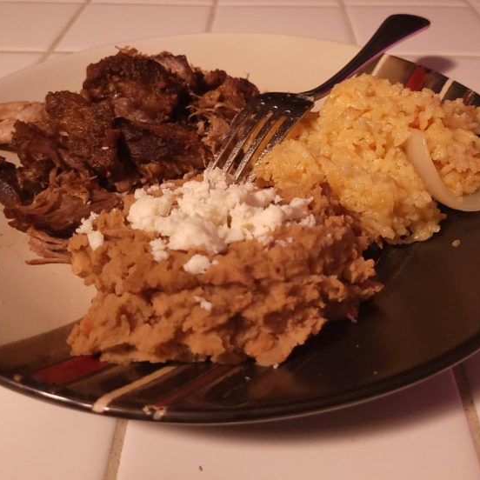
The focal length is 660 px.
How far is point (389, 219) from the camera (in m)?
0.259
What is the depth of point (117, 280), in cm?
21.3
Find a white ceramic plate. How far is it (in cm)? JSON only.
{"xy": [43, 300], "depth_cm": 23.1}
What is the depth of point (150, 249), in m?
0.218
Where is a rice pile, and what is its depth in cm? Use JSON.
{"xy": [383, 161], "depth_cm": 27.3}
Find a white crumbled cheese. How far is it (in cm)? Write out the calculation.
Position in the image: (214, 212)
Edge pixels: (127, 216), (313, 216)
Size in pixels = 313 - 127 = 186 px
Actual size ≈ 6.5 cm
Depth = focal length · actual size / size in pixels = 660 · 6.5 / 186 = 23.1 cm
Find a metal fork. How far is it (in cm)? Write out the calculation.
Position in the image: (293, 106)
Edge pixels: (208, 167), (422, 17)
Size in pixels = √((422 - 208)² + (167 - 17)²) = 261 px
Actual size ≈ 11.9 cm
Depth = focal length · actual size / size in pixels = 660 · 11.9 / 261 = 30.1 cm
